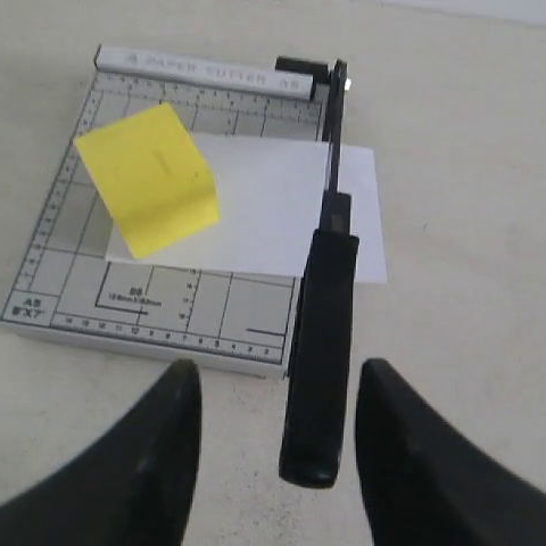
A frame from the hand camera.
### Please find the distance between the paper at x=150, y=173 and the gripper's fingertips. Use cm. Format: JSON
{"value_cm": 22.6}

